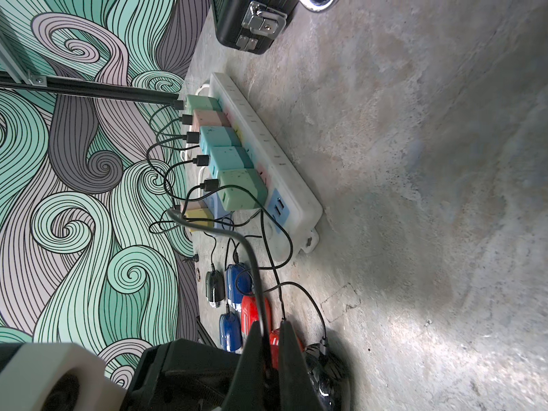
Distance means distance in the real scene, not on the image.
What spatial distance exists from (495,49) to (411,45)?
4.5 cm

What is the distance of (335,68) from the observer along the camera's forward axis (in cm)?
19.9

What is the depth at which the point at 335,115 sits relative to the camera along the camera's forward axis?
0.203 metres

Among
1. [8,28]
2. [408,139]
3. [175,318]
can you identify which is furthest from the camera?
[175,318]

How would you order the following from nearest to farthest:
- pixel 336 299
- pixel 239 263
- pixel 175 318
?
pixel 336 299
pixel 239 263
pixel 175 318

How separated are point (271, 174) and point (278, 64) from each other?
12.4 centimetres

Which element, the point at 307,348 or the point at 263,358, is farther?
the point at 307,348

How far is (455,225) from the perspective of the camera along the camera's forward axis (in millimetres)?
136

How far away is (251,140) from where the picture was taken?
273mm

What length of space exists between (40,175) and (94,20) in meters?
0.402

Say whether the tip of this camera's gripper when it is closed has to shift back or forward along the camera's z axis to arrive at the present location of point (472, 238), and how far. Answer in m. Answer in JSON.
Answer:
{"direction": "forward", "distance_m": 0.035}

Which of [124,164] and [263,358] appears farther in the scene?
[124,164]

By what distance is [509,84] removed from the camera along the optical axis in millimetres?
113

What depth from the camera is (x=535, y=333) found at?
11.3 centimetres

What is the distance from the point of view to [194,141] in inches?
11.34

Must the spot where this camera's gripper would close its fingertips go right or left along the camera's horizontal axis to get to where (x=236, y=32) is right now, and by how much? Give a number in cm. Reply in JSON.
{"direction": "left", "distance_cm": 3.7}

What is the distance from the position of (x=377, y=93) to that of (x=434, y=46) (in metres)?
0.038

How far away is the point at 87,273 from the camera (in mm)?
647

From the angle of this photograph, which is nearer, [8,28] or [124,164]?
[8,28]

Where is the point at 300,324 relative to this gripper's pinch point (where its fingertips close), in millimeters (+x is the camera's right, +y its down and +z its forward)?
(32, 77, 169)

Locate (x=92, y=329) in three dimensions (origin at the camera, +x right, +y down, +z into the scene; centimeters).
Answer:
(-52.0, 33.3, 65.2)

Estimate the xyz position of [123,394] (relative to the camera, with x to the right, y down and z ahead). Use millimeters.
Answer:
(-88, 103, 133)

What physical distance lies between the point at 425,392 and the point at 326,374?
78mm

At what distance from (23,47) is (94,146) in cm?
23.7

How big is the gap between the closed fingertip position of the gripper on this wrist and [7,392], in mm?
92

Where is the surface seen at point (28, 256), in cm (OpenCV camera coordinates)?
(-63.7, 12.2, 58.2)

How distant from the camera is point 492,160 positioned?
121 millimetres
